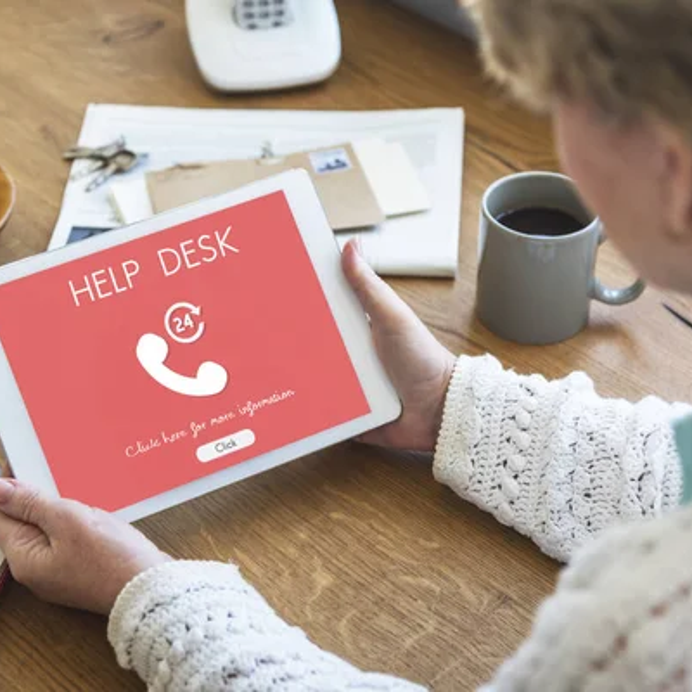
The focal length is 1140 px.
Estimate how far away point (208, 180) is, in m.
1.17
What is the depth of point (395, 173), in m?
1.18
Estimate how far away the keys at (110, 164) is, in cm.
121.2
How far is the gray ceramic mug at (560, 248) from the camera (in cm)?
100.3
